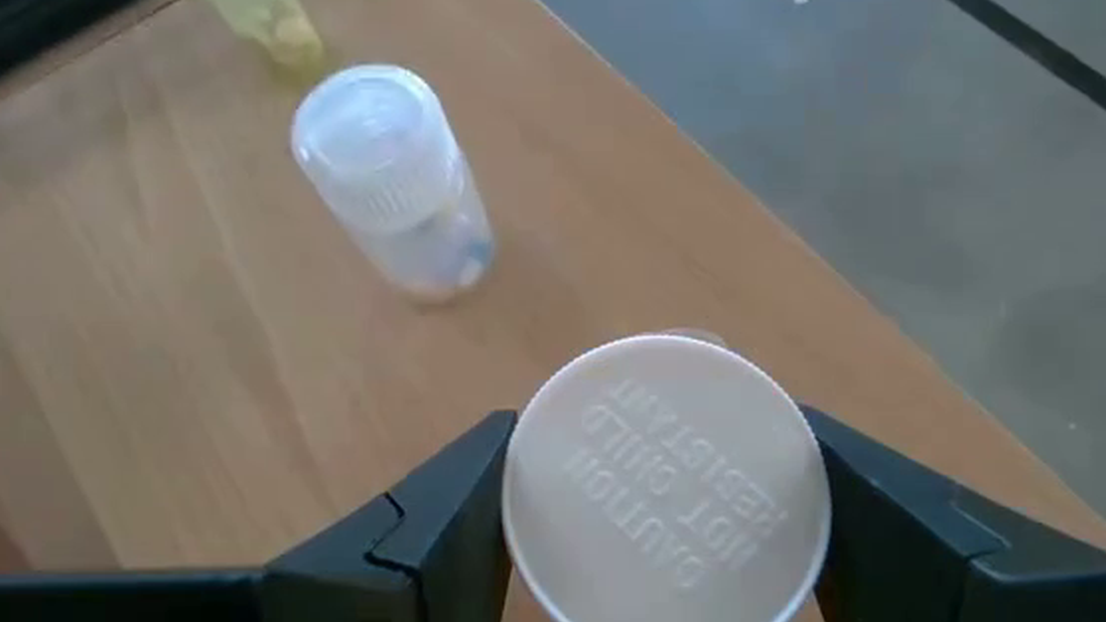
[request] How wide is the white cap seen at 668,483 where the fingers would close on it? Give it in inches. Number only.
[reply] 1.7
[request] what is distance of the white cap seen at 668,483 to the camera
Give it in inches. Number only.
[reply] 3.4
